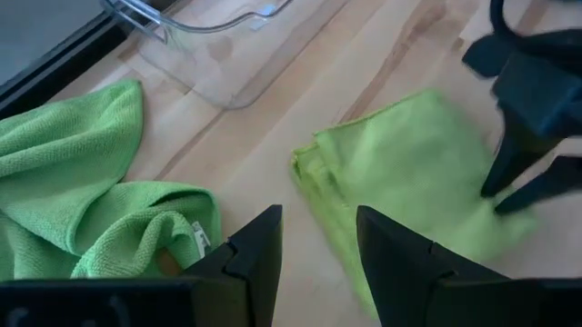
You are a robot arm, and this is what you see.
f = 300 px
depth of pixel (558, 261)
About 22.9 centimeters
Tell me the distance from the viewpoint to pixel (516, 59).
About 16.8 centimeters
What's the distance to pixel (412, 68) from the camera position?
About 29.5 centimeters
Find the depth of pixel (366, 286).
About 22.0 centimeters
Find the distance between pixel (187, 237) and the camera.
About 20.0 centimeters
